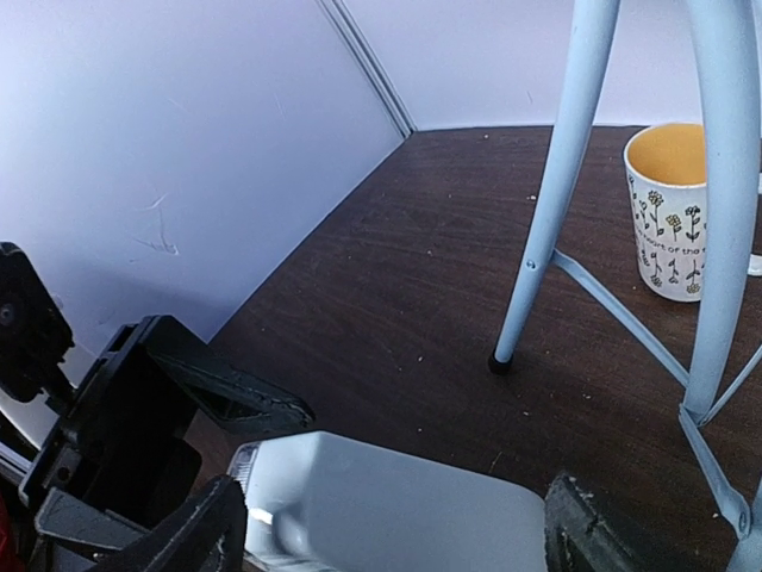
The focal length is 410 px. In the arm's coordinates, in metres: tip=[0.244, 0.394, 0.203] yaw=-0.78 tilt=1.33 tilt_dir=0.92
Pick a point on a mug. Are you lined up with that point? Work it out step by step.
Mug: pixel (664, 160)
Spot straight below the gripper: (441, 527)
Error right in the picture ≈ 0.196 m
Error up in the picture ≈ 0.222 m
Picture right, in the arm's axes = (cos(yaw), sin(yaw)) = (cos(-0.78), sin(-0.78)) = (0.711, -0.703)
Picture up, in the arm's axes = (-sin(yaw), cos(yaw)) = (0.703, 0.711)
Move = error right * picture right + error up * picture up = 0.196 * (0.711, -0.703) + 0.222 * (0.703, 0.711) = (0.295, 0.020) m
Goal = tip + move = (0.244, 0.394) + (0.295, 0.020) = (0.539, 0.414) m
Distance to move = sqrt(0.295^2 + 0.020^2) = 0.296 m
Lined up (within 0.02 m)? 0.296 >= 0.02, so no
